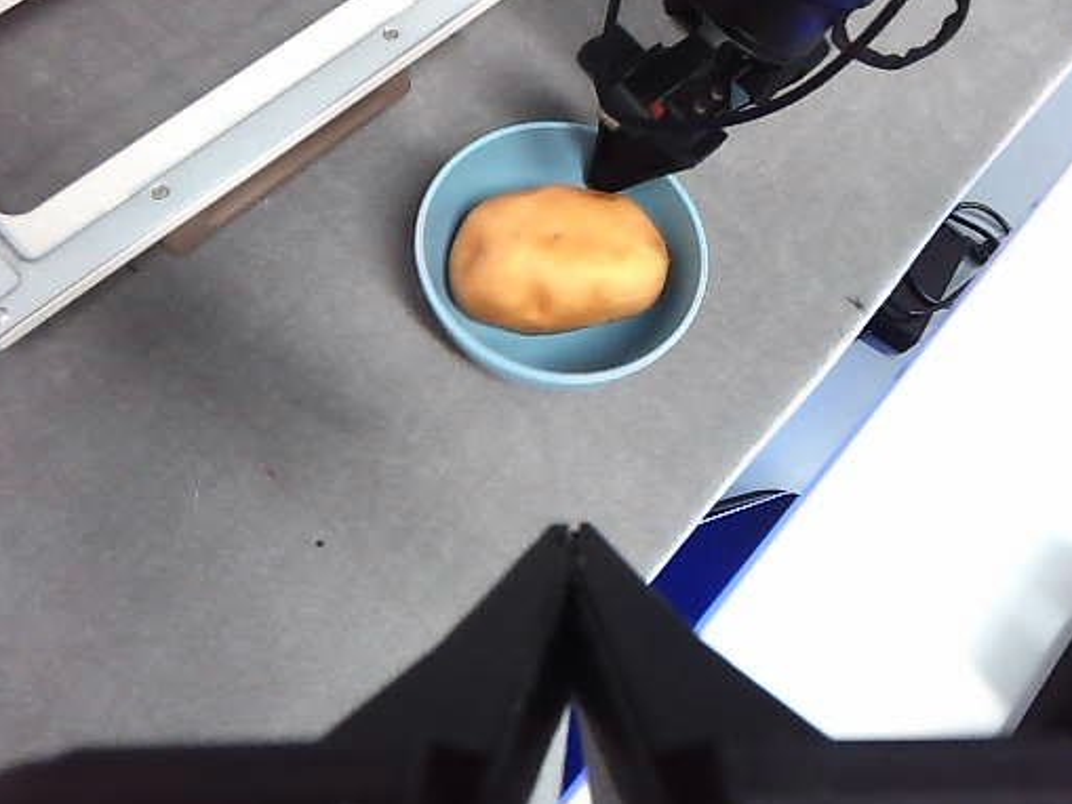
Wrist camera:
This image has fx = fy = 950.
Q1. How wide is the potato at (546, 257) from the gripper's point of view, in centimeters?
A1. Roughly 6.1 cm.

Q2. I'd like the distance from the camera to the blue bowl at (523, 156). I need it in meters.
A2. Roughly 0.421 m.

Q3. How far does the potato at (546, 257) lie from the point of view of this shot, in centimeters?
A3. Roughly 38.9 cm.

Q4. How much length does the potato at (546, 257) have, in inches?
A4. Roughly 3.6 in.

